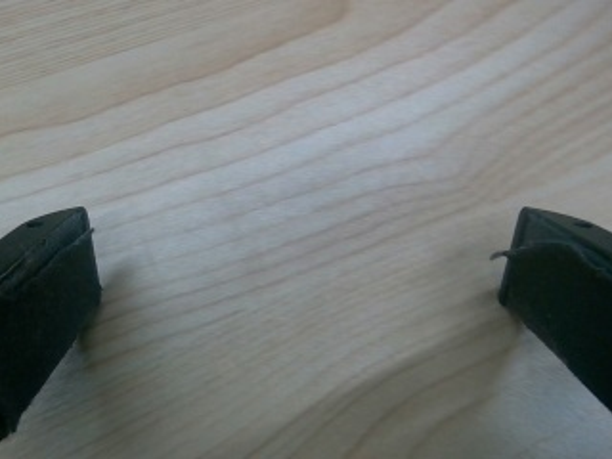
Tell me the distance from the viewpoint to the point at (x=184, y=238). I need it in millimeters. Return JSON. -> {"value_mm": 100}
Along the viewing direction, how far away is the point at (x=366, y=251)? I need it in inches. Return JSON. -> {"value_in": 4.0}
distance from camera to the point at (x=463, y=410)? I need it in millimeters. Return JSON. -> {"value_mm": 90}
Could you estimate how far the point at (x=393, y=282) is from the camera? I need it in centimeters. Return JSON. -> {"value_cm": 10.0}
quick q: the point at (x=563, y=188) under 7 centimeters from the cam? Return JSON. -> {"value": false}
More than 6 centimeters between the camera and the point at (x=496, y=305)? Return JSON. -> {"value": true}
